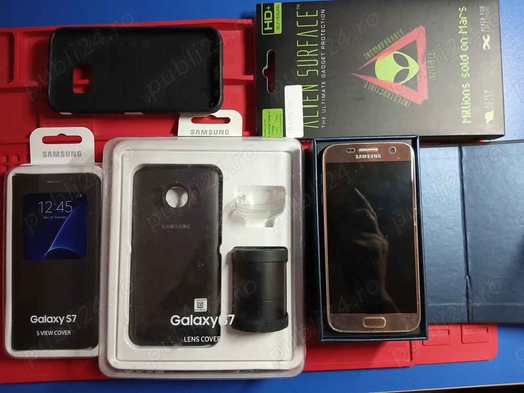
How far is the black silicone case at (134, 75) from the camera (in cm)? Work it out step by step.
Edges: (48, 69), (222, 69)
True size ≈ 15.0 cm
Size in pixels = 222 − 48 = 174 px
Focal length ≈ 390 px
Depth = focal length × true size / size in pixels = 390 × 15.0 / 174 = 33.6 cm
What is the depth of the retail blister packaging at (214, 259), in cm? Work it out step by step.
Edges: (202, 137), (202, 379)
True size ≈ 19.5 cm
Size in pixels = 379 − 137 = 242 px
Depth = focal length × true size / size in pixels = 390 × 19.5 / 242 = 31.4 cm
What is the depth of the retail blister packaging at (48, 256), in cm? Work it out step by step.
Edges: (52, 126), (52, 358)
True size ≈ 19.5 cm
Size in pixels = 358 − 126 = 232 px
Depth = focal length × true size / size in pixels = 390 × 19.5 / 232 = 32.8 cm
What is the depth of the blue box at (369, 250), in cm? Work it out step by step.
Edges: (364, 137), (371, 340)
True size ≈ 16.3 cm
Size in pixels = √((371 − 364)² + (340 − 137)²) = 203 px
Depth = focal length × true size / size in pixels = 390 × 16.3 / 203 = 31.3 cm
